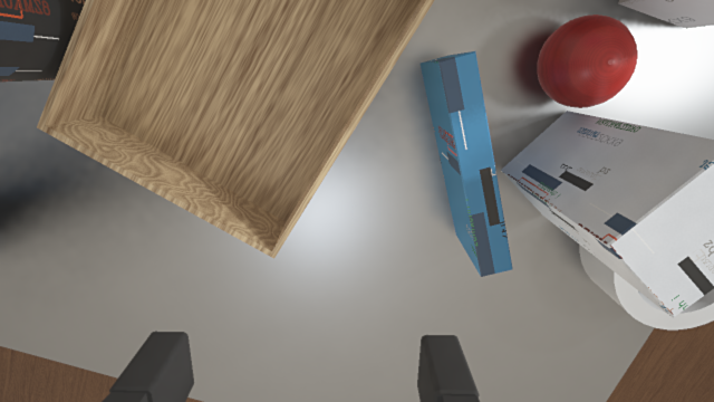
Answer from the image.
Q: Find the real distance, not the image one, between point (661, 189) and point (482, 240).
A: approximately 0.098 m
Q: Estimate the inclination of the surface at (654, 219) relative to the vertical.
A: approximately 89 degrees
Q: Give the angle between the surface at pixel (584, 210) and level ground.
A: approximately 90 degrees
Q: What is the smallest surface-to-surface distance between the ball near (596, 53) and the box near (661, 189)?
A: approximately 0.005 m
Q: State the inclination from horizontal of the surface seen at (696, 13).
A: approximately 90 degrees
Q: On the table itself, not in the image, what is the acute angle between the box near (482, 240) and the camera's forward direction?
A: approximately 16 degrees
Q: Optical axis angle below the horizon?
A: approximately 72 degrees
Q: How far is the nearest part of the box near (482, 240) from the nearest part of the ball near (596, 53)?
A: approximately 0.050 m
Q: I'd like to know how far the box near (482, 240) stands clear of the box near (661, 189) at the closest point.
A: approximately 0.023 m
